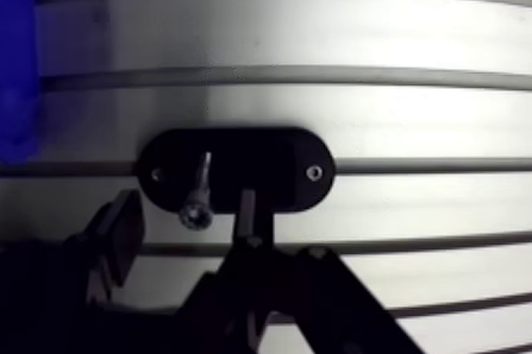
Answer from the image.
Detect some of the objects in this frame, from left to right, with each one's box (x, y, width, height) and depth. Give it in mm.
- black oval plate: [134, 127, 202, 87]; 230 mm
- metal bolt: [179, 152, 34, 78]; 197 mm

